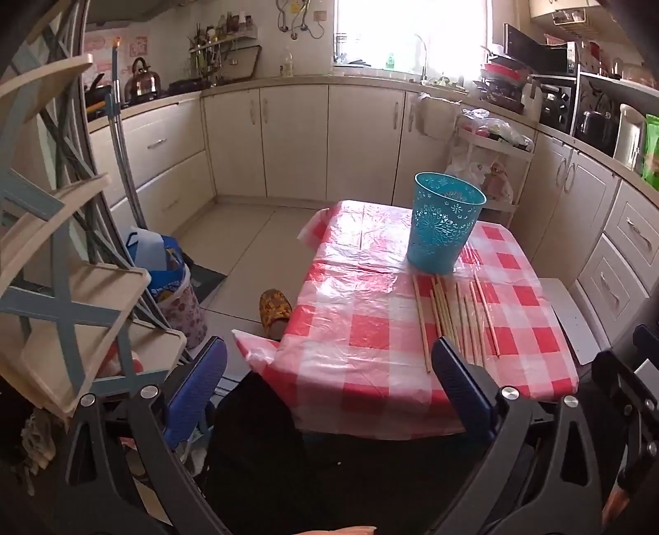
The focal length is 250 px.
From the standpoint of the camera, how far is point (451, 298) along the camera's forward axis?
316 mm

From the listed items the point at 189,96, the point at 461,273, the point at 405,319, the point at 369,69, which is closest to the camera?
the point at 405,319

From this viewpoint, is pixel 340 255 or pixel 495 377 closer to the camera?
pixel 495 377

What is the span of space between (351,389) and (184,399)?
7.49 inches

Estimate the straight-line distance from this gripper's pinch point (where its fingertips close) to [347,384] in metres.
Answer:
0.132

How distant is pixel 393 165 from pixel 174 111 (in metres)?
1.165

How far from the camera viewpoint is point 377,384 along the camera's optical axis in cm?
23.0

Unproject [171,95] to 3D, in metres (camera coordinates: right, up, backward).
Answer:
(-1.011, 1.120, -1.124)

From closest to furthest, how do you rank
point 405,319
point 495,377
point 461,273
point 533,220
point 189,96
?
point 495,377 < point 405,319 < point 461,273 < point 533,220 < point 189,96

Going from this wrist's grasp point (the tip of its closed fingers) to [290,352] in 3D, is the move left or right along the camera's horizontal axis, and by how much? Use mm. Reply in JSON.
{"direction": "left", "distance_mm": 40}

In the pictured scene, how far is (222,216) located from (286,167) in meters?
0.485

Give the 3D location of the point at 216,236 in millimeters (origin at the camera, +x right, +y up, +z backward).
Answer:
(-594, 164, -1251)

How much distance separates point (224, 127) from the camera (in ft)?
3.940

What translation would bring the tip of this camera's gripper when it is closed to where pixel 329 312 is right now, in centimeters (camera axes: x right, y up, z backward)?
(0.2, -2.0, -17.7)

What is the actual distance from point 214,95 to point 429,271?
1.431 m

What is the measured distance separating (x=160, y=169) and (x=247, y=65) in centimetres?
96.7

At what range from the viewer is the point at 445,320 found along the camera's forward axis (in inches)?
11.34

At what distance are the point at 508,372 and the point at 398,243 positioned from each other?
0.875ft

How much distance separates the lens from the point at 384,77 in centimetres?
114.3

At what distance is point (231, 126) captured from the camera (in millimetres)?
1188

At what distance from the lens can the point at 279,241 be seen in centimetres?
118.9

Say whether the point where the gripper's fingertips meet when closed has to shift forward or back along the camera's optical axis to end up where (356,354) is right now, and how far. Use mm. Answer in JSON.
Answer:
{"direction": "forward", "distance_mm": 129}

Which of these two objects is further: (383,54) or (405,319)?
(383,54)

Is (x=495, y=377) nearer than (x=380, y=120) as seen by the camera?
Yes

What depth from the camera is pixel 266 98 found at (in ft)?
3.474

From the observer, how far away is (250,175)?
1.393 metres

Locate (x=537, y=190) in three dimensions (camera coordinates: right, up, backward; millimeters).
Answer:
(959, 354, -821)
